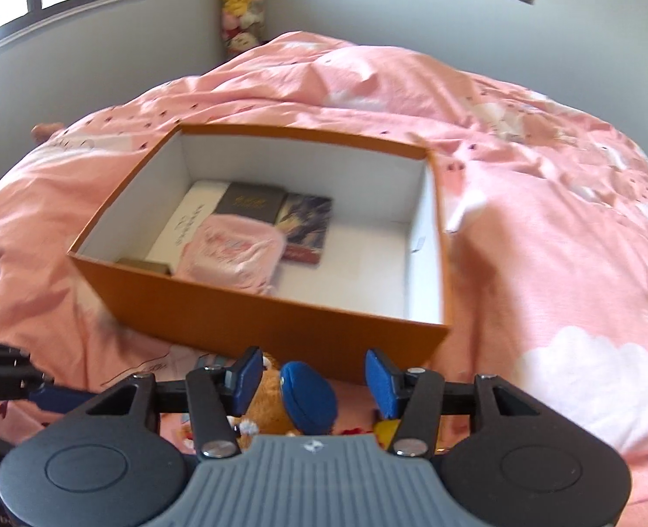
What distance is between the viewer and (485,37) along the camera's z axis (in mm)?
1383

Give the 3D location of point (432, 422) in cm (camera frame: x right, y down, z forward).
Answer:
(2.5, 3.6, 6.5)

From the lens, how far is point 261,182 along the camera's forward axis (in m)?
0.399

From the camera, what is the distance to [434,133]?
51.8cm

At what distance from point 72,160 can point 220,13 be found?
1.977m

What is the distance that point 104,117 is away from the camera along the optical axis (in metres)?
0.485

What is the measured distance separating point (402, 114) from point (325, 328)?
0.540 meters

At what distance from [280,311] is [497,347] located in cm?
17.4

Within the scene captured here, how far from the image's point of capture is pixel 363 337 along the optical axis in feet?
0.689

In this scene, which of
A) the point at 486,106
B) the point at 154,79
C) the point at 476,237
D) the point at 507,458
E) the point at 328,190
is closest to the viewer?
the point at 507,458

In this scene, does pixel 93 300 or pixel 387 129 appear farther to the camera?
pixel 387 129

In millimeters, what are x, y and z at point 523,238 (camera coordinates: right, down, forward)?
(203, -27, 287)

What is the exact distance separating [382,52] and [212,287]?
0.671 meters

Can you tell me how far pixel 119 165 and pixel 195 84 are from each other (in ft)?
1.305

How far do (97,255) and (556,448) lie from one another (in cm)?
32.8

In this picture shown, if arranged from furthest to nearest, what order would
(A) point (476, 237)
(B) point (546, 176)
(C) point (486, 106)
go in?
(C) point (486, 106) → (B) point (546, 176) → (A) point (476, 237)

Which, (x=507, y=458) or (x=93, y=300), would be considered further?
(x=93, y=300)

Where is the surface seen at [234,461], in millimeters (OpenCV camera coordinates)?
(-16, 36, 50)

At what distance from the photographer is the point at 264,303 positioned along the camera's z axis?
199 millimetres

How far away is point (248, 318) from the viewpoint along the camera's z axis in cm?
21.8

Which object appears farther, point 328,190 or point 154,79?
point 154,79

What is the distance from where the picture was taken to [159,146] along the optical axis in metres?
0.317

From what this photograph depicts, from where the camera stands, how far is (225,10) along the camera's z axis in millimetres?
1544
